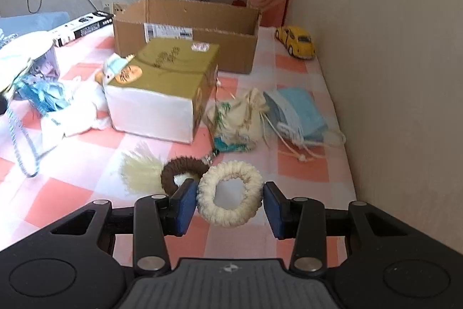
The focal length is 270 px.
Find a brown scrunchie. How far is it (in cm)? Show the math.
Location: (181, 170)
Endpoints: (161, 182), (203, 161)
Apparent size = √((203 - 161)² + (182 - 161)²) = 47 px
Actual size ≈ 4.2 cm
Depth = focal length × actual size / apparent size = 270 × 4.2 / 47 = 24.1 cm
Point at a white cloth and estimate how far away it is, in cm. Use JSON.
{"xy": [75, 119], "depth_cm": 25.2}
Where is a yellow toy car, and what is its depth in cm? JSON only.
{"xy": [294, 42], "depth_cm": 46.4}
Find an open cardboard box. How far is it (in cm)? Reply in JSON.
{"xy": [185, 29], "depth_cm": 36.0}
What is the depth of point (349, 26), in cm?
34.1
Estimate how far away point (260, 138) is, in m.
0.273
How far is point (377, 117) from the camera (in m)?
0.246
